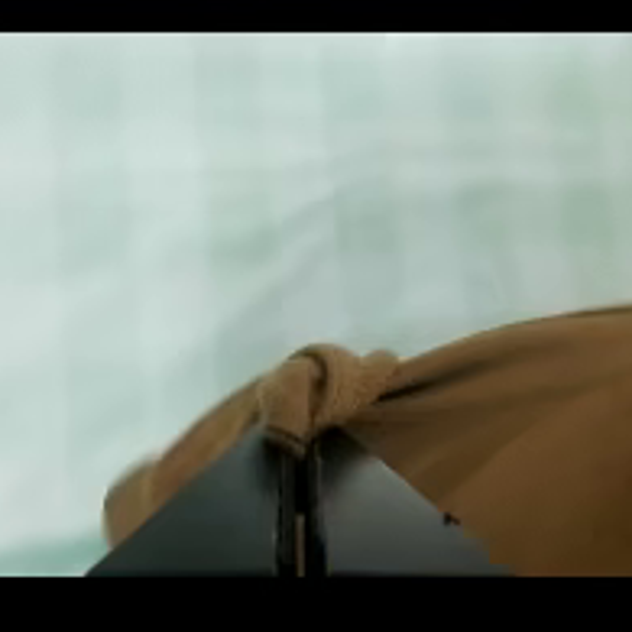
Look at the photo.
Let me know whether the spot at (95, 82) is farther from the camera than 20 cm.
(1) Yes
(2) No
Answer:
1
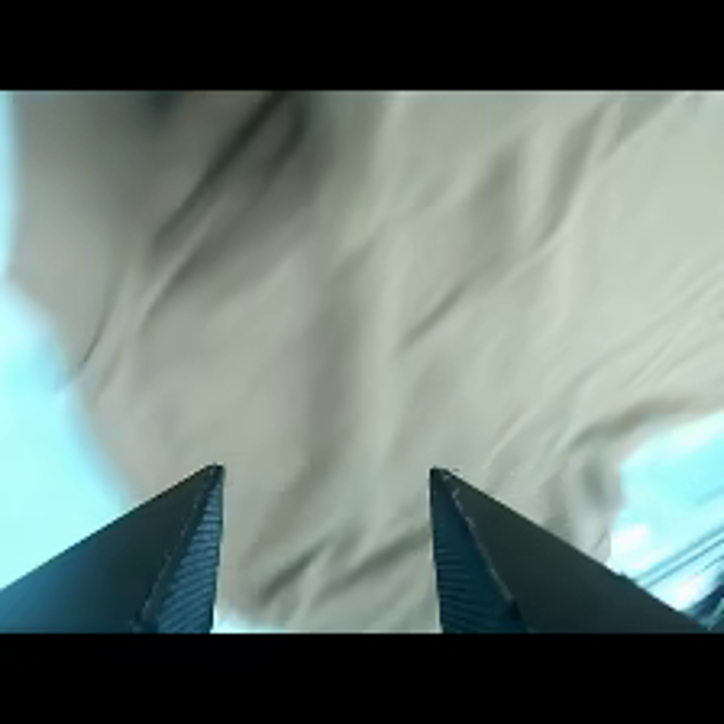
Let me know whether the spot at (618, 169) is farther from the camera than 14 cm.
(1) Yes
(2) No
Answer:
1
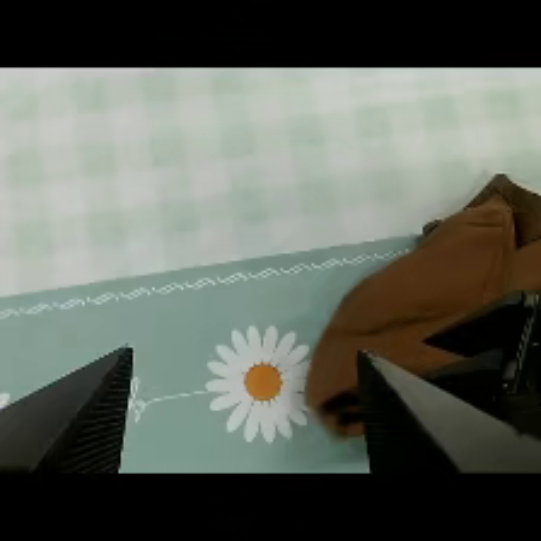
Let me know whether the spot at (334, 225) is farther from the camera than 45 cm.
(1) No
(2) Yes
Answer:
2
